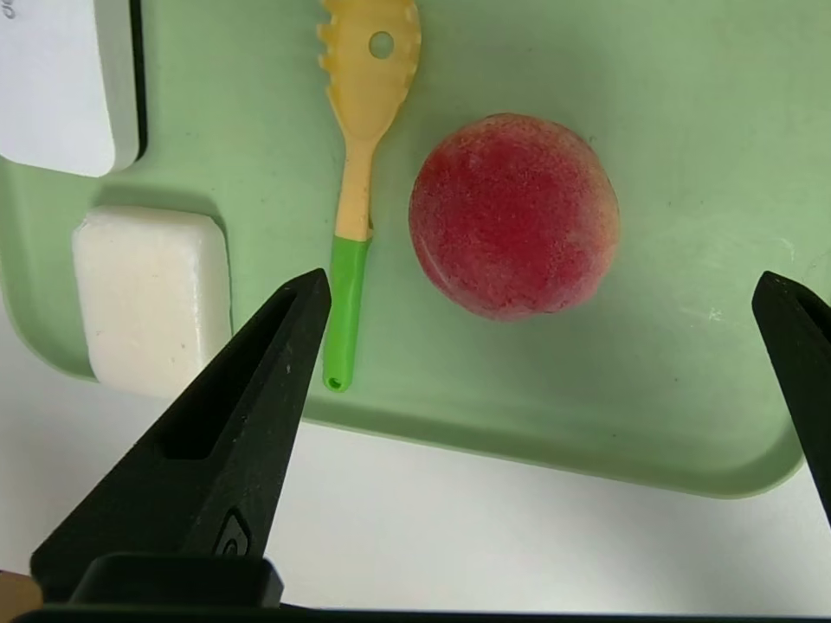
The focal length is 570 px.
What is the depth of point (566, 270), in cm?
16.9
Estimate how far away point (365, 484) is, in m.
0.29
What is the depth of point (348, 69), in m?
0.22
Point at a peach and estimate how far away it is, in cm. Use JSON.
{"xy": [515, 226], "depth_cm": 16.4}
